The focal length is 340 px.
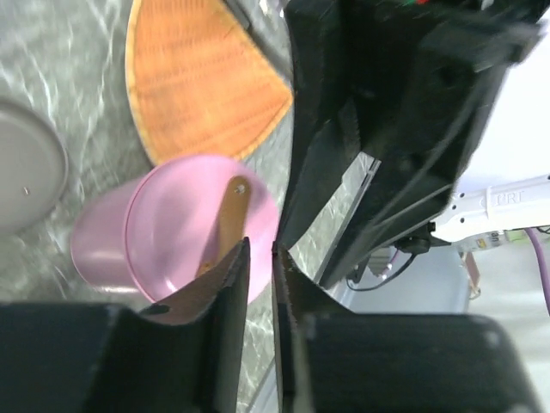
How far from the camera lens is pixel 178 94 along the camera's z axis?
1.234ft

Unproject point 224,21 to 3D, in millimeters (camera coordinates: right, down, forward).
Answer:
(-59, -223, 399)

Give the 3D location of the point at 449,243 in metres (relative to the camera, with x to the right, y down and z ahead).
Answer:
(0.260, 0.051, 0.493)

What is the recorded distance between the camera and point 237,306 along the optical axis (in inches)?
4.21

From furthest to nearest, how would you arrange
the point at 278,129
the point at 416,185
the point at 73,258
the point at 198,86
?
the point at 278,129
the point at 198,86
the point at 73,258
the point at 416,185

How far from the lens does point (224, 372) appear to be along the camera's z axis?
8.4 centimetres

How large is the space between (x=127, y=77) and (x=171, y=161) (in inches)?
6.25

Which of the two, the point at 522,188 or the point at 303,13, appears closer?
the point at 303,13

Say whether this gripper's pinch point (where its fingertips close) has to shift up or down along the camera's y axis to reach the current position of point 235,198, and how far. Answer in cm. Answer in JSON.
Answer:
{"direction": "up", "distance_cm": 2.4}

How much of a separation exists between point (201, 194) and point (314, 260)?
0.34 m

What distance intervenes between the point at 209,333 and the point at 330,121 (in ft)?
0.41

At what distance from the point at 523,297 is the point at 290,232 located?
3.833 ft

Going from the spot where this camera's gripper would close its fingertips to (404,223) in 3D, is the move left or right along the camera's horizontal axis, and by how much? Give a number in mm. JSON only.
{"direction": "right", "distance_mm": 74}

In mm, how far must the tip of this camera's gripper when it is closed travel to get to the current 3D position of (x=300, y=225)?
45

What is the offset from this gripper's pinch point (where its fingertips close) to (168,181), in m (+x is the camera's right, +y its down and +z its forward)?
(-0.055, -0.033, 0.046)

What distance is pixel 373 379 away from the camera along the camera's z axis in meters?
0.03

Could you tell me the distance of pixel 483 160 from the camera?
0.73 metres

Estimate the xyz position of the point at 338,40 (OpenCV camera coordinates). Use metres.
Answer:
(0.026, -0.069, 0.138)

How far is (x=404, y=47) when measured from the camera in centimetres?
12.1

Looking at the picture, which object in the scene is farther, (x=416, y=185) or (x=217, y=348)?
(x=416, y=185)

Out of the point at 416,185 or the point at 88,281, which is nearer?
the point at 416,185

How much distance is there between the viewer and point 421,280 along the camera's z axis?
758mm

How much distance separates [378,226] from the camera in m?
0.16

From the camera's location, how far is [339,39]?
0.14 metres

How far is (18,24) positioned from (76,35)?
0.144 ft

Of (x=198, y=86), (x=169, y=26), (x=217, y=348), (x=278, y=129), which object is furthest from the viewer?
(x=278, y=129)

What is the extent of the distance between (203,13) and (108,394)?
0.43m
